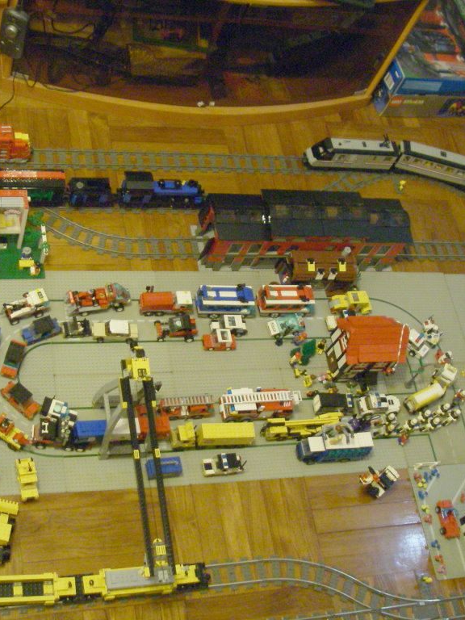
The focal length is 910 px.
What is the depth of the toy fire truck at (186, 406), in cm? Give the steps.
Edges: (157, 409), (215, 405)
True span ≈ 12.3 cm
Span in pixels = √((215 − 157)² + (409 − 405)²) = 58 px
Depth = focal length × true span ÷ span in pixels = 910 × 12.3 ÷ 58 = 193.0 cm
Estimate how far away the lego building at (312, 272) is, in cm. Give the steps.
Edges: (275, 270), (359, 271)
True span ≈ 19.9 cm
Span in pixels = √((359 − 275)² + (271 − 270)²) = 84 px
Depth = focal length × true span ÷ span in pixels = 910 × 19.9 ÷ 84 = 215.6 cm
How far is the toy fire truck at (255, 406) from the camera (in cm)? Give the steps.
Edges: (218, 405), (301, 400)
True span ≈ 18.0 cm
Span in pixels = √((301 − 218)² + (405 − 400)²) = 83 px
Depth = focal length × true span ÷ span in pixels = 910 × 18.0 ÷ 83 = 197.3 cm
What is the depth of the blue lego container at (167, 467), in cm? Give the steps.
Edges: (145, 469), (182, 465)
True span ≈ 7.6 cm
Span in pixels = √((182 − 145)² + (469 − 465)²) = 37 px
Depth = focal length × true span ÷ span in pixels = 910 × 7.6 ÷ 37 = 186.9 cm
